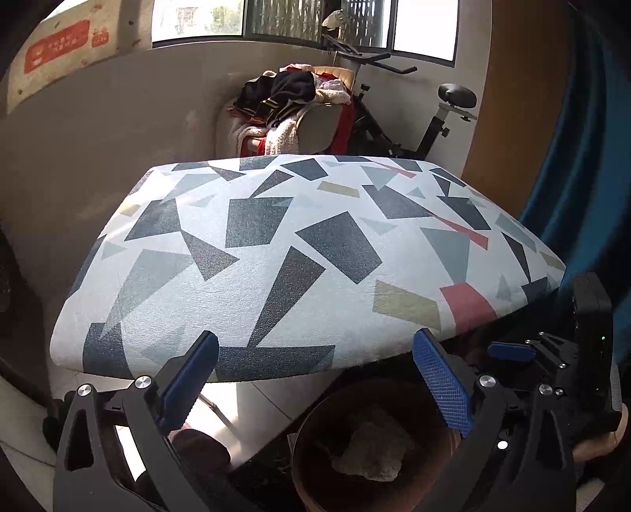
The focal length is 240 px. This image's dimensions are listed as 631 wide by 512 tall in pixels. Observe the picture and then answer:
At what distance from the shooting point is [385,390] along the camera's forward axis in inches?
13.70

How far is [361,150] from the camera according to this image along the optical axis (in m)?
1.317

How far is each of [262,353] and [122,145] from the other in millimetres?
1189

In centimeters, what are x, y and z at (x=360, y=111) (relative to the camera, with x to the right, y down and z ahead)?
(26.5, -86.8, 118.3)

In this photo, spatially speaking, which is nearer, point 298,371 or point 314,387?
point 298,371

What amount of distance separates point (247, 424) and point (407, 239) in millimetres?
611

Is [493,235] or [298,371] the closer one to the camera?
[298,371]

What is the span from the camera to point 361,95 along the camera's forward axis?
3.725 ft

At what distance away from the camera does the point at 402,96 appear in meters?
1.185

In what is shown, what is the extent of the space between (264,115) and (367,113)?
0.604m

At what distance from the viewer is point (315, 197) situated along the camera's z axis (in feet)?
1.455

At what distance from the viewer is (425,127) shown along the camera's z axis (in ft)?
3.911

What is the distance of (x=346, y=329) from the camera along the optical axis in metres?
0.241

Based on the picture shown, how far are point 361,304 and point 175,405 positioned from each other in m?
0.224

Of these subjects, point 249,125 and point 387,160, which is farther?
point 249,125

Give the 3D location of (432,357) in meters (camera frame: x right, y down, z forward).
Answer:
(0.052, 0.042, 0.092)

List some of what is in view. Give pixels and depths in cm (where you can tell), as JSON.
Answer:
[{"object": "blue curtain", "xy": [584, 158]}, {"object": "exercise bike", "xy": [434, 118], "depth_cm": 93.9}]

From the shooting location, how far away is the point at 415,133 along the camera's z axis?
4.140 ft
